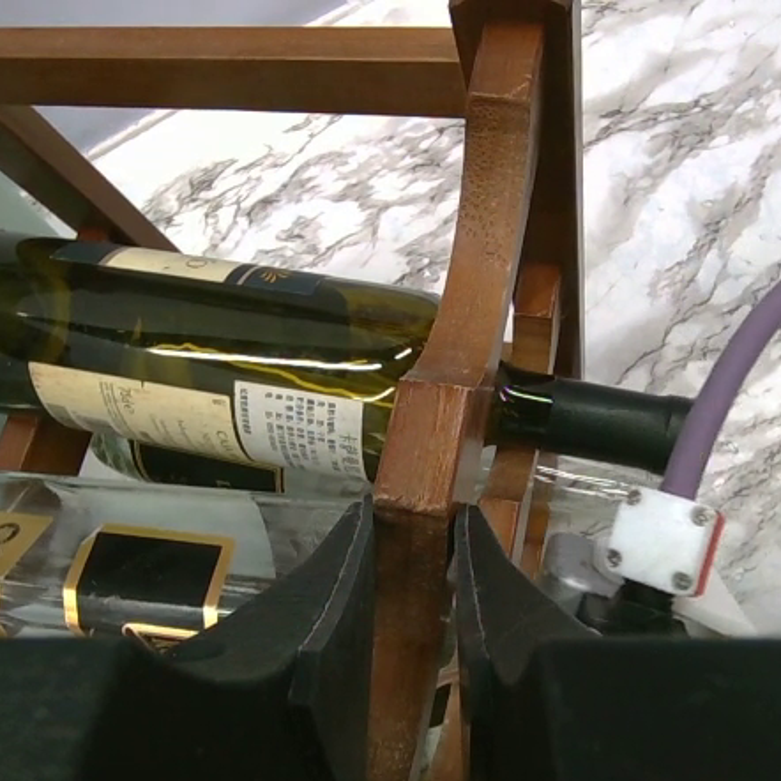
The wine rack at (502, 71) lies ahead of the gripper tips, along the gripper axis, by 8.4 cm.
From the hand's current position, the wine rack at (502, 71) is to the right.
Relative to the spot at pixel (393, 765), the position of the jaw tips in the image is higher.
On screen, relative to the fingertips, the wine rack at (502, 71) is higher.
